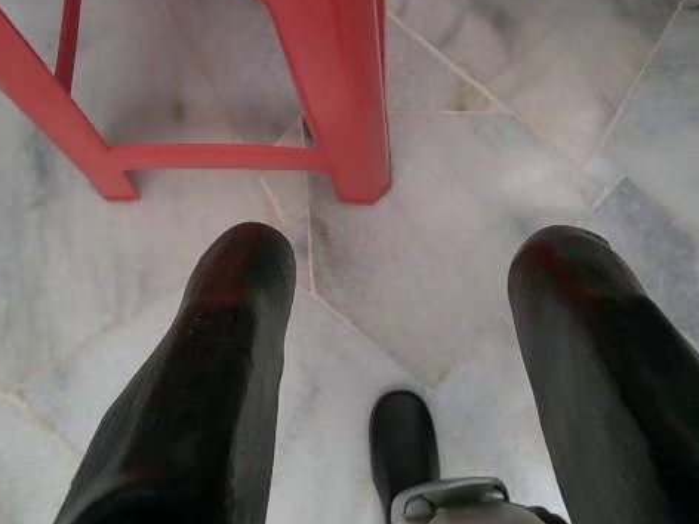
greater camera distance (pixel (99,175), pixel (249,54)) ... Pixel (249,54).
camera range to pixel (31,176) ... 28 inches.
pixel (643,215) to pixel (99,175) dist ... 24 inches.
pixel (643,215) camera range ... 27 inches.
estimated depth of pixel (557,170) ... 28 inches.
